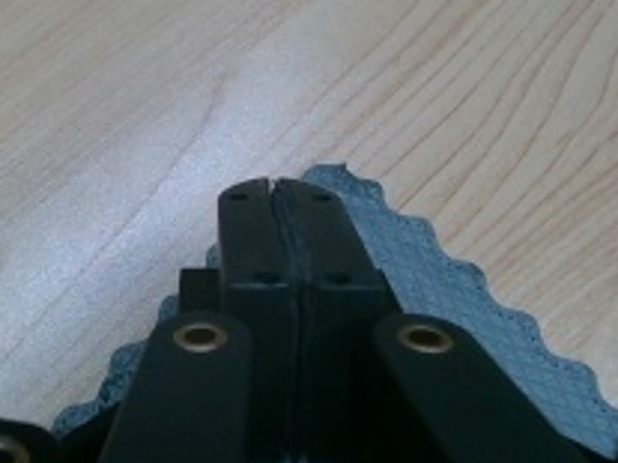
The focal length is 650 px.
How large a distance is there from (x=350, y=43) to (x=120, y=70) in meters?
0.057

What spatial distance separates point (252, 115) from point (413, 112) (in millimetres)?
38

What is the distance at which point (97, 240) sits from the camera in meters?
0.127

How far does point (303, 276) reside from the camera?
8.5cm

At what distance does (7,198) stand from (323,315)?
0.079 metres

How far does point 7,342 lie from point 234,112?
0.069m

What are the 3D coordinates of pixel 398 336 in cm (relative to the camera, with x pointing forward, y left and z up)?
(7.7, -1.0, -1.2)

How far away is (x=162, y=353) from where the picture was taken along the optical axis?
6.9 cm

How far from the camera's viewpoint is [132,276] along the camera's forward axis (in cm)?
12.6

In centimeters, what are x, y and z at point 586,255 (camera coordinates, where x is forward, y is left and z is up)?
(15.0, -5.8, -0.5)

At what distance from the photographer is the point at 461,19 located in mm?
172

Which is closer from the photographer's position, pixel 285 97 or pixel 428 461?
pixel 428 461

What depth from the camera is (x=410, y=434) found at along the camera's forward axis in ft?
0.219

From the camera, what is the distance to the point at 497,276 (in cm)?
14.2

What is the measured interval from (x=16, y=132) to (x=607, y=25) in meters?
0.153

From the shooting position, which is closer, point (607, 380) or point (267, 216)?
point (267, 216)

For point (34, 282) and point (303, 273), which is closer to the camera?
point (303, 273)

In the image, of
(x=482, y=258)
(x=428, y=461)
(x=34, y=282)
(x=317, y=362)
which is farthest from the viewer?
(x=482, y=258)

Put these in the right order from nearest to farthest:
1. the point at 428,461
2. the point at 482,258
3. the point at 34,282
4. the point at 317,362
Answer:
the point at 428,461
the point at 317,362
the point at 34,282
the point at 482,258

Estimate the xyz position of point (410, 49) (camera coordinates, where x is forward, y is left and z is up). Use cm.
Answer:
(16.4, -2.5, 4.5)

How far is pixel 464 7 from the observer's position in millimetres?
174

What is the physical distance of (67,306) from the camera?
4.75 inches
